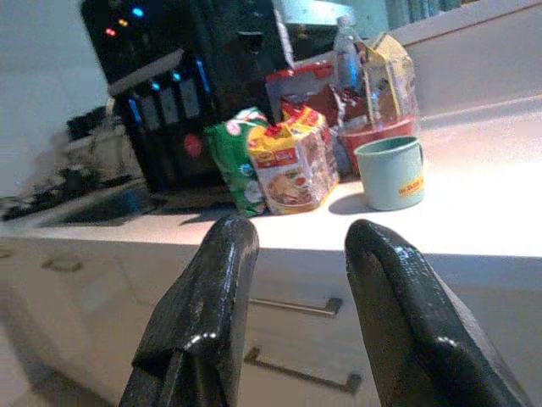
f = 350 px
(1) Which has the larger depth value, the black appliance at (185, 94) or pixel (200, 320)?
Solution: The black appliance at (185, 94).
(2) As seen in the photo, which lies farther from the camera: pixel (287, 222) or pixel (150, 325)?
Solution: Pixel (287, 222).
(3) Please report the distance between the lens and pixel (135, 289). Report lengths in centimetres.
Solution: 69.5 centimeters.
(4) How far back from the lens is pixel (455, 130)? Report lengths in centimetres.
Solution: 73.2 centimeters.
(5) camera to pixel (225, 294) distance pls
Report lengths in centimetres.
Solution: 6.7 centimeters.
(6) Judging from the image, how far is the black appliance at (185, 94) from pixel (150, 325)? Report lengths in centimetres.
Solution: 61.5 centimeters.
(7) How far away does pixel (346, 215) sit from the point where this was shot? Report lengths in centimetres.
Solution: 46.0 centimeters.
